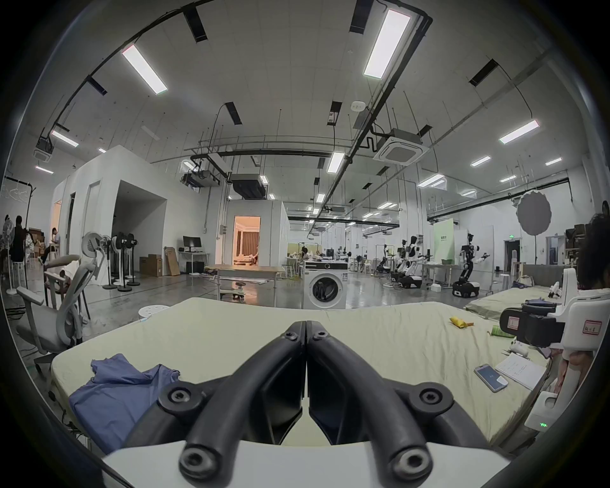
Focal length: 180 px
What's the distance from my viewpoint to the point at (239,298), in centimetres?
Roughly 328.8 cm

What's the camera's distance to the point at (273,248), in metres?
Roughly 7.228 m

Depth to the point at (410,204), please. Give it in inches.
Roughly 273.2 in

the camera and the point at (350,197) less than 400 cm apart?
Nope

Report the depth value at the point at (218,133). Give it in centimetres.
Roughly 555.4 cm

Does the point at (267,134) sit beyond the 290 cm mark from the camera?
Yep

